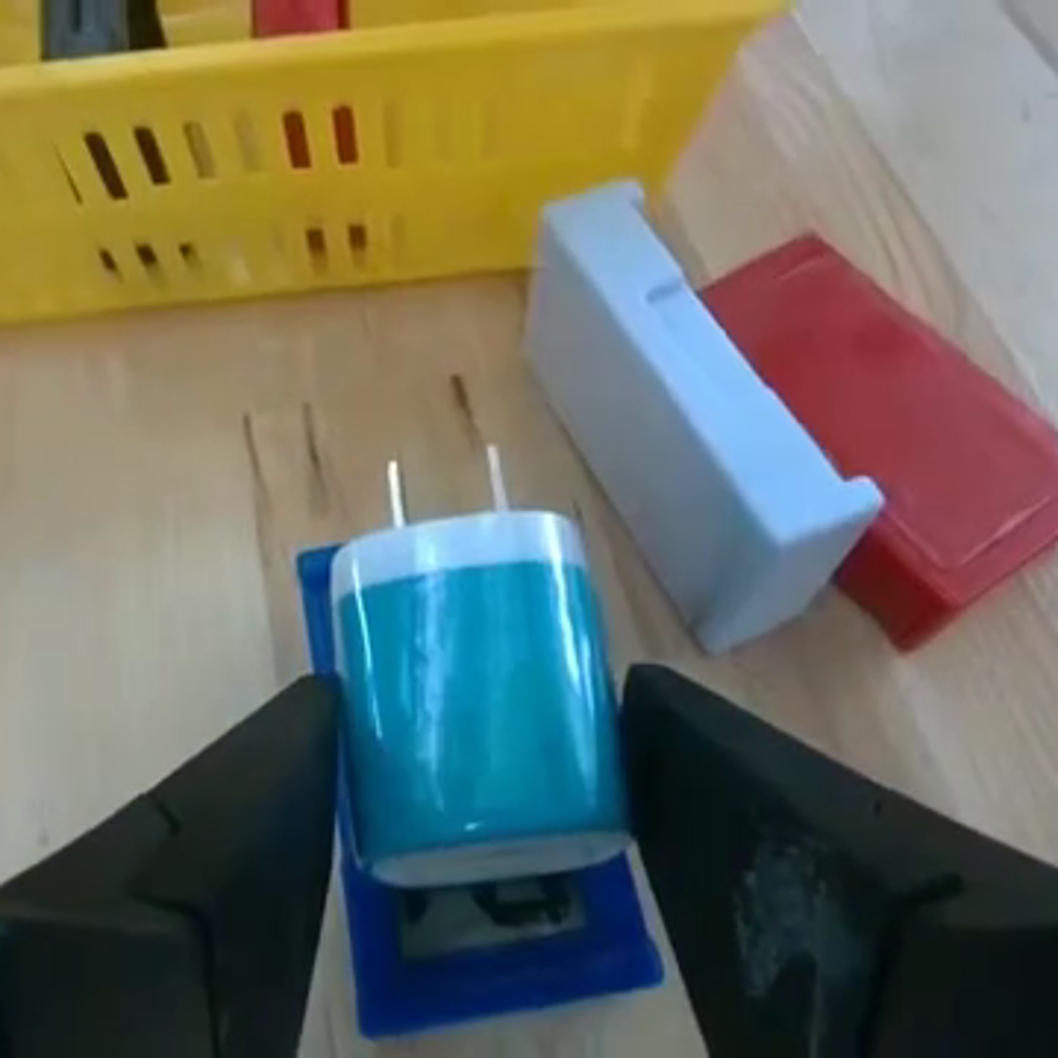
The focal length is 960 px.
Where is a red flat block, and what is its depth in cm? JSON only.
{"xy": [927, 436], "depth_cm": 13.7}
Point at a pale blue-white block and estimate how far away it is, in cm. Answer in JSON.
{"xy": [686, 448], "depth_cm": 12.2}
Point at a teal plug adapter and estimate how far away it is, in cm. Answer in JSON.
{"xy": [468, 692], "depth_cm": 9.6}
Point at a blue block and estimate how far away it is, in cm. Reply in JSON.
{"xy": [492, 936], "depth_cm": 10.8}
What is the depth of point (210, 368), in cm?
17.0
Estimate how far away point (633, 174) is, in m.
0.152
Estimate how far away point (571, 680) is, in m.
0.098
